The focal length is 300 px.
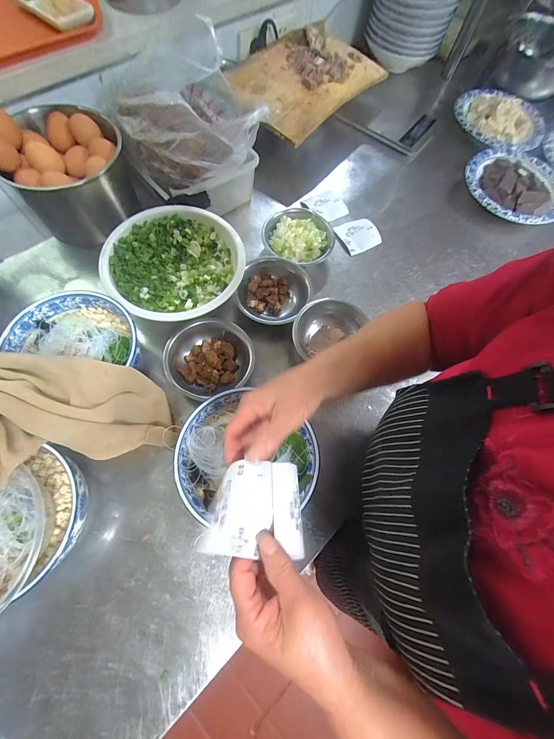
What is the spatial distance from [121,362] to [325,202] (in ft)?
1.652

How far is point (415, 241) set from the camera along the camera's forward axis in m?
0.627

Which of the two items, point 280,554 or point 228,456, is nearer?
point 280,554

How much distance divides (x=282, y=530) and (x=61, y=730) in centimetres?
34.9

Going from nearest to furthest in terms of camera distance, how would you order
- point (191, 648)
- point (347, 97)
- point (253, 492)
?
1. point (253, 492)
2. point (191, 648)
3. point (347, 97)

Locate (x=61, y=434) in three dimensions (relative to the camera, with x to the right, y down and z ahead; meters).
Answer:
(-0.247, 0.074, 0.348)

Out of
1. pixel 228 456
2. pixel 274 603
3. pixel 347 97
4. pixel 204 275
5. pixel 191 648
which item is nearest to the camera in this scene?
pixel 274 603

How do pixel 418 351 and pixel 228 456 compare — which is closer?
pixel 228 456

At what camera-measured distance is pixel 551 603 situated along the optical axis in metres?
0.152

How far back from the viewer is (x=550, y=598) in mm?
153

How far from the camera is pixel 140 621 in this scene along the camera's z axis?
14.45 inches

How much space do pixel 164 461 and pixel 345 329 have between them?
34.6cm

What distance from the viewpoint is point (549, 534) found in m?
0.164

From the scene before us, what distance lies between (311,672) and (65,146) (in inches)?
29.87

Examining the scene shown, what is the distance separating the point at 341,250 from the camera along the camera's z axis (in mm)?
585

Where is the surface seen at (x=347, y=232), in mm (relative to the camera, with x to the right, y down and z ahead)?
(141, -276, 609)

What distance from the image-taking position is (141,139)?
0.490 metres

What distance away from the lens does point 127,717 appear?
1.093ft

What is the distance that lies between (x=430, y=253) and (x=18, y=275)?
2.513ft

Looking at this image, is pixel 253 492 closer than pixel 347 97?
Yes

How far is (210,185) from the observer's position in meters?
0.548

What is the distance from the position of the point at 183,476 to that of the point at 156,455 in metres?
0.095

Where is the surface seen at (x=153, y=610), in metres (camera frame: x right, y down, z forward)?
(-0.152, 0.296, 0.372)
